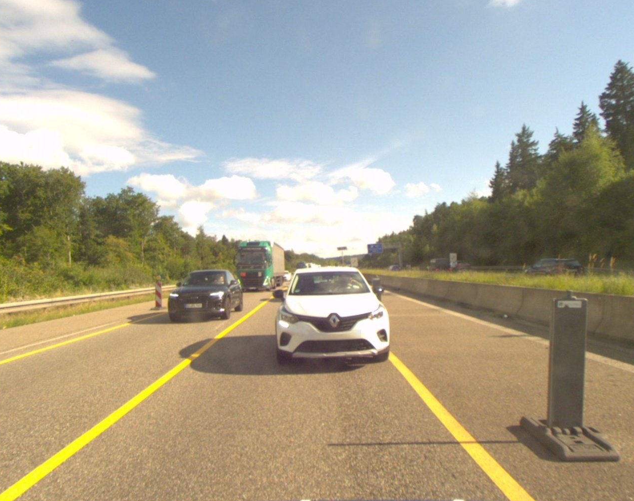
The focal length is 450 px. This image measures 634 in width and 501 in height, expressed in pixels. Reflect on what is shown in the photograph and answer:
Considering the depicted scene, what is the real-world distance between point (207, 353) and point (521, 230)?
2277 inches

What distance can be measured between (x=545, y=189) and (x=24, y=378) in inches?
2079

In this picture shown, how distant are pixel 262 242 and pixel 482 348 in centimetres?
2678

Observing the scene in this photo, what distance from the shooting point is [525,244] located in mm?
58696

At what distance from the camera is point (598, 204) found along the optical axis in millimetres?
46256

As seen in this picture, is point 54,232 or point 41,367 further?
point 54,232

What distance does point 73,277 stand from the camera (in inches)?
1458

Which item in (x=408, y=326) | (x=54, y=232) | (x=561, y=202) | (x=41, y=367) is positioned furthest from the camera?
(x=54, y=232)

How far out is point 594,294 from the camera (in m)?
9.71

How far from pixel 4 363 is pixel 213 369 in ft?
14.9

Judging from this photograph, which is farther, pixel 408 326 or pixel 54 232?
pixel 54 232

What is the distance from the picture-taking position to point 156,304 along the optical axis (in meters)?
23.6

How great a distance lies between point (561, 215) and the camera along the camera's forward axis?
48.8m

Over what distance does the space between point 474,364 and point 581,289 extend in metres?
4.55

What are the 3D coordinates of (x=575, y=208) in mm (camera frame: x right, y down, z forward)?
(27376, -4330, 49044)

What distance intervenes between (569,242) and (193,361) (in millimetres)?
48365

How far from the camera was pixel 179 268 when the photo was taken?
62.3 m

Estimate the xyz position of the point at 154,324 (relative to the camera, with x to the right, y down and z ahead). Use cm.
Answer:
(-538, 247, 1470)

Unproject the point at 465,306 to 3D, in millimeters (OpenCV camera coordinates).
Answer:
(5419, 2075, 16670)

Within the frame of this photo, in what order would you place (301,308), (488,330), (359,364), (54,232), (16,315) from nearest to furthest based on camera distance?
1. (301,308)
2. (359,364)
3. (488,330)
4. (16,315)
5. (54,232)

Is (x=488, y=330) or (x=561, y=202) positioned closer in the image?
(x=488, y=330)

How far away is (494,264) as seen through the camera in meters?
71.6

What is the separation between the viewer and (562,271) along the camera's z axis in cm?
1176
